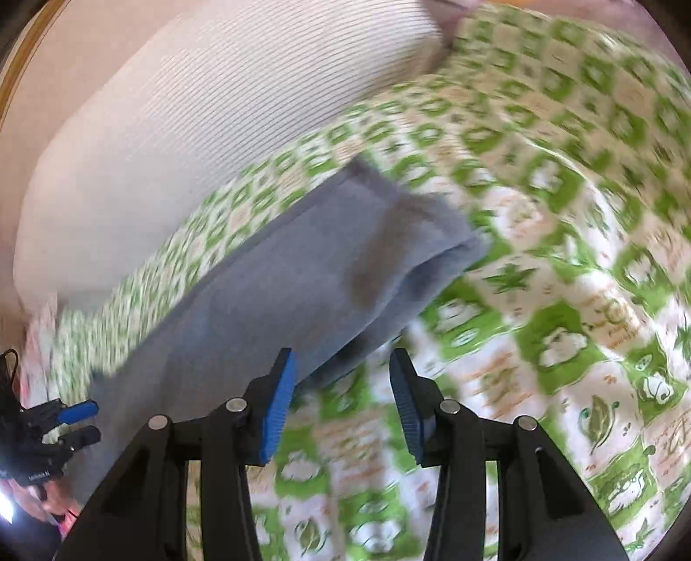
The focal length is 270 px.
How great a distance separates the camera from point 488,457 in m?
0.061

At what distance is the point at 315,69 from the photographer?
13.39 inches

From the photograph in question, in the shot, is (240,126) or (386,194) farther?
(240,126)

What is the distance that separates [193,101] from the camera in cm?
31.6

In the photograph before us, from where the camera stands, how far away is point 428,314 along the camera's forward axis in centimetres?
16.2

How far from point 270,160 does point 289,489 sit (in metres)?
0.383

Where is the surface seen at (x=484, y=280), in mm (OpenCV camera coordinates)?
(86, 0, 153)

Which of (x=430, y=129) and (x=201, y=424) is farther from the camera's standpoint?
(x=430, y=129)

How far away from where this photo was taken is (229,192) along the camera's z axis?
37.6 centimetres

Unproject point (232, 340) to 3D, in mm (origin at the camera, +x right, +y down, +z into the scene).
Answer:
(-94, 50, 209)

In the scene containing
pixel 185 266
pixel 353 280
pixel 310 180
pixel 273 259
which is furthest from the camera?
pixel 185 266

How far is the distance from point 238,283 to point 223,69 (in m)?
0.354

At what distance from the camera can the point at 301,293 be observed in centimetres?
19.8

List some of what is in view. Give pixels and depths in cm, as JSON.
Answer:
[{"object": "pants", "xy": [300, 279], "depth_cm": 20.4}]

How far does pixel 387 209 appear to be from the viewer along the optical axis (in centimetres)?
20.3

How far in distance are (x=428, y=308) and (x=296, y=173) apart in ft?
0.747

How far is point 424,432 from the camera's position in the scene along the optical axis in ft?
0.224

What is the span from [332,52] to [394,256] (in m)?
0.388
